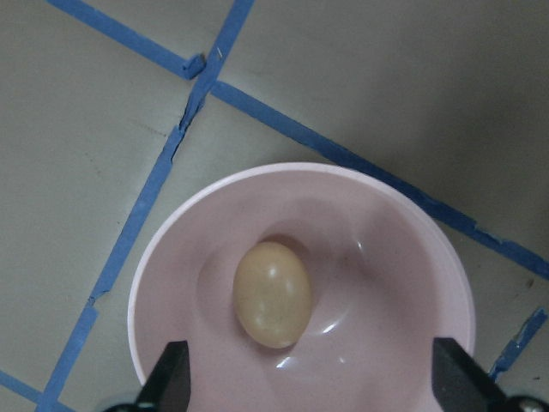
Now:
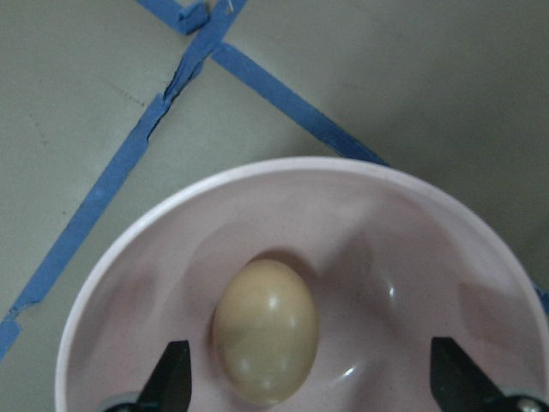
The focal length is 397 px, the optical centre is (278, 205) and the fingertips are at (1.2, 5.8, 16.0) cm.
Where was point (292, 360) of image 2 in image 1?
[292, 312]
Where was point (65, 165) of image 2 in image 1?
[115, 187]
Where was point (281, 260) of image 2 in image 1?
[279, 240]
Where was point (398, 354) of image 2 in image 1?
[378, 301]
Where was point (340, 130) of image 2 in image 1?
[315, 134]
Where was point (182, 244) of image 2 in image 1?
[204, 234]
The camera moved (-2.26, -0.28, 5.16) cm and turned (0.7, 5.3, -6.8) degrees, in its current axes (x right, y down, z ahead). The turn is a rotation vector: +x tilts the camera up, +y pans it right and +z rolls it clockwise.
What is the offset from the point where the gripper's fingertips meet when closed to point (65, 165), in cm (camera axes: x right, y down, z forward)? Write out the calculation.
Match in image 1: (115, 187)
Lens distortion: small
With the camera's turn undone = (115, 187) rotated by (-0.7, -5.3, 6.8) degrees = (74, 169)
Parallax in x = 74 - 65 = 9 px, too small to triangulate
Depth ~ 17.5 cm
Right of the camera = (x - centre x) * depth / focal length = (65 - 278) * 17.5 / 397 = -9.4 cm
Down from the camera = (y - centre y) * depth / focal length = (165 - 205) * 17.5 / 397 = -1.8 cm
Offset = (right, down, depth) - fingertips = (-9.4, -1.8, 17.5) - (1.2, 5.8, 16.0) = (-10.6, -7.6, 1.5) cm
Is that point where the fingertips would close? no
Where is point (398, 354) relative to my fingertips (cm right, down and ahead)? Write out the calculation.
Match in image 1: (378, 301)
Lens distortion: small
With the camera's turn undone = (378, 301) rotated by (-0.7, -5.3, 6.8) degrees = (328, 313)
Parallax in x = 328 - 398 = -70 px
Pixels from centre = 328 - 278 = 50 px
Depth = (focal length * move right - pixels from centre * move ahead) / parallax = (397 * (-2.26) - 50 * 5.16) / (-70) = (-897.22 - 258) / (-70) = -1155.22 / (-70) = 16.5 cm
Right of the camera = (x - centre x) * depth / focal length = (398 - 278) * 16.5 / 397 = 5.0 cm
Down from the camera = (y - centre y) * depth / focal length = (354 - 205) * 16.5 / 397 = 6.2 cm
Offset = (right, down, depth) - fingertips = (5.0, 6.2, 16.5) - (1.2, 5.8, 16.0) = (3.8, 0.4, 0.5) cm
Is that point where the fingertips would close? maybe
